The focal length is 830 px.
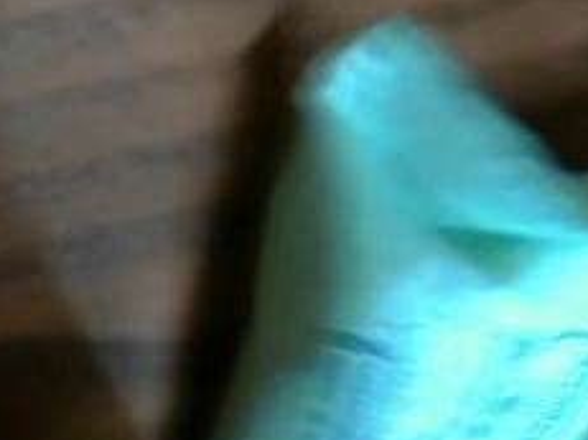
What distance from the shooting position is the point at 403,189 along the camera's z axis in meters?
0.081

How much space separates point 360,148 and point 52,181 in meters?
0.029

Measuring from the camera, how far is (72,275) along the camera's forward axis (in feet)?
0.239

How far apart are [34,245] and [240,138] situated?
2.1 centimetres

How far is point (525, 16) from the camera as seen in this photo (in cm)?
8.6

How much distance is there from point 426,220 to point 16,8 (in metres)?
0.043

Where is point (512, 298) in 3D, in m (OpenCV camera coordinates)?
(0.021, 0.008, 0.087)

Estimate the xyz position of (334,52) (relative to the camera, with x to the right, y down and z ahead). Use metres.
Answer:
(0.003, -0.015, 0.076)

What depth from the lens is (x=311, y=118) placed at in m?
0.078

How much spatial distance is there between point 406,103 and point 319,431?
3.5 centimetres

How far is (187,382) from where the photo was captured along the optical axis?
88 mm

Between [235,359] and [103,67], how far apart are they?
0.126 feet

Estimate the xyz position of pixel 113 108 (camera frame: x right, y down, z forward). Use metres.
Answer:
(-0.015, -0.009, 0.067)

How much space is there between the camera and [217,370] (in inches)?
3.52

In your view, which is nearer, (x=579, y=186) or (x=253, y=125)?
(x=253, y=125)

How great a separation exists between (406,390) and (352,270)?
0.049ft

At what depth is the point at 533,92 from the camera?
9.2 cm

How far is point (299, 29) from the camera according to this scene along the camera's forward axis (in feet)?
0.239

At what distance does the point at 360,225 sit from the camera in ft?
0.264

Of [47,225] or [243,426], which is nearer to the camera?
[47,225]

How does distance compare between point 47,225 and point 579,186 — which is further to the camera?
point 579,186
